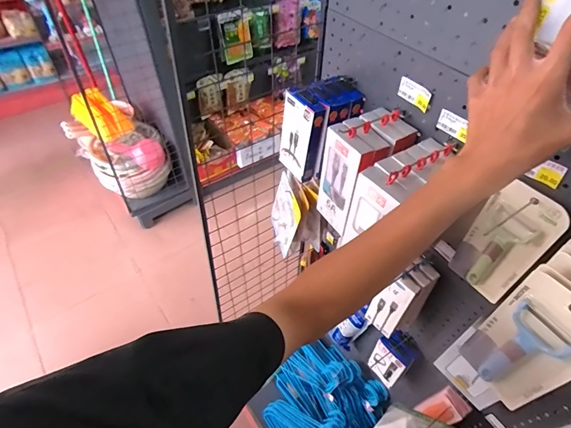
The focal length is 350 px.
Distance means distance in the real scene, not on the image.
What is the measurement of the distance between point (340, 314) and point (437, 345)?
1.671 feet

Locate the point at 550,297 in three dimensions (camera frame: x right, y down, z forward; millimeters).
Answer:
(263, 83, 343)

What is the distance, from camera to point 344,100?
0.59m

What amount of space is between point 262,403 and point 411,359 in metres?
0.69

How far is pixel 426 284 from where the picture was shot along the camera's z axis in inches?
24.15

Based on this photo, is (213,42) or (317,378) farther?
(213,42)

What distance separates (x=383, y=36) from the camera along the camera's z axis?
0.54m

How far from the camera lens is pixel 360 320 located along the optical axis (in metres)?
0.95

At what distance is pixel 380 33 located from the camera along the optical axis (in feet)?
1.75

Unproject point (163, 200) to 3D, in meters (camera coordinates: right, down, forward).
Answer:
(-0.706, -0.077, 2.013)

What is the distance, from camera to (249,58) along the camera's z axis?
204.3cm

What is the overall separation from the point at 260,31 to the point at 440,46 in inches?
69.18

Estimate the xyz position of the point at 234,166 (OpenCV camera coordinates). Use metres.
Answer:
(-0.322, -0.298, 2.169)

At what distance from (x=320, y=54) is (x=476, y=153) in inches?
16.77

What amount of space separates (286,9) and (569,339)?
2051 mm

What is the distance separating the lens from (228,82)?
2074 mm

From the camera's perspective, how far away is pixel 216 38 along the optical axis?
6.088 ft

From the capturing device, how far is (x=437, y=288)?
68.0 centimetres

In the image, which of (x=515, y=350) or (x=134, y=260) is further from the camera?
(x=134, y=260)

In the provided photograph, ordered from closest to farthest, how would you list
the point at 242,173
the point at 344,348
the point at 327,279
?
the point at 327,279 → the point at 344,348 → the point at 242,173

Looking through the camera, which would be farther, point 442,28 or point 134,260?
point 134,260

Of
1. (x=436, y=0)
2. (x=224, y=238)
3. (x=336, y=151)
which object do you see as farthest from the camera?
(x=224, y=238)

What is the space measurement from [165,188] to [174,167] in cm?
13.9
